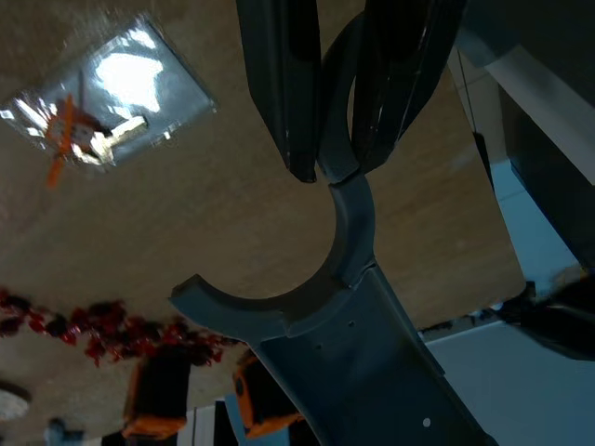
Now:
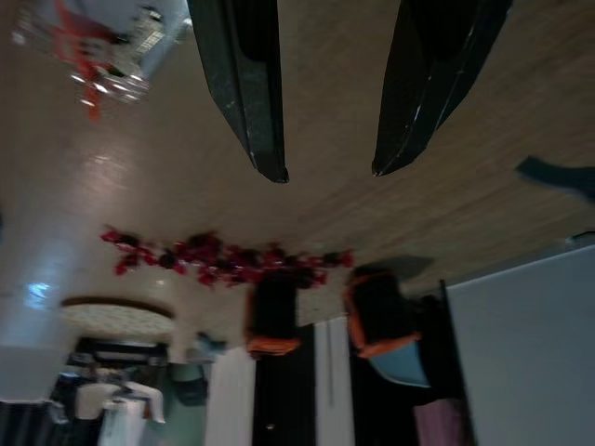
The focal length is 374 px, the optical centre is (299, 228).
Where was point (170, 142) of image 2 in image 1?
[112, 215]
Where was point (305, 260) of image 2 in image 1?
[205, 337]
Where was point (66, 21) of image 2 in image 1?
[64, 110]
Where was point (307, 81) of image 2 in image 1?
[249, 188]
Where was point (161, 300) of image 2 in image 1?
[23, 376]
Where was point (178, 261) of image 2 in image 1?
[71, 329]
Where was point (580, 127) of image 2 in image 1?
[428, 249]
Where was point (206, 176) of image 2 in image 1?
[136, 248]
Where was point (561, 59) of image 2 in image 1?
[418, 204]
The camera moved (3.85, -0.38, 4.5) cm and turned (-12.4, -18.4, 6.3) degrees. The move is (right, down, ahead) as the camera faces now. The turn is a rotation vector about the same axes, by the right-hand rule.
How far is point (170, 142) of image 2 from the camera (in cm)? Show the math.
In image 1: (112, 215)
Lens distortion: small
Without the rotation = (112, 215) rotated by (12.4, 18.4, -6.3) degrees = (238, 150)
Parallax in x = 238 - 170 = 68 px
Pixels from centre = 238 - 299 = -61 px
Depth = (focal length * move right - pixels from centre * move ahead) / parallax = (374 * 3.85 - (-61) * 4.5) / 68 = (1439.9 - (-274.5)) / 68 = 1714.4 / 68 = 25.2 cm
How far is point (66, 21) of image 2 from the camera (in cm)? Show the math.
In image 1: (64, 110)
Lens distortion: small
Without the rotation = (64, 110) rotated by (12.4, 18.4, -6.3) degrees = (181, 57)
Parallax in x = 181 - 66 = 115 px
Pixels from centre = 181 - 299 = -118 px
Depth = (focal length * move right - pixels from centre * move ahead) / parallax = (374 * 3.85 - (-118) * 4.5) / 115 = (1439.9 - (-531)) / 115 = 1970.9 / 115 = 17.1 cm
